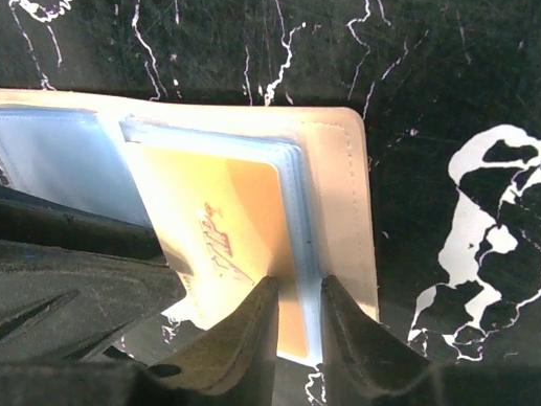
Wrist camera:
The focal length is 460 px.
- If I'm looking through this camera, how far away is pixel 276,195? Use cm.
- Roughly 12.8 cm.
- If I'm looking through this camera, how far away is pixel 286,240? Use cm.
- Roughly 13.6 cm.
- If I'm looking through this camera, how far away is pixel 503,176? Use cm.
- Roughly 10.2 cm.
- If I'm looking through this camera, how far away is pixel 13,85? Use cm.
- Roughly 17.7 cm.
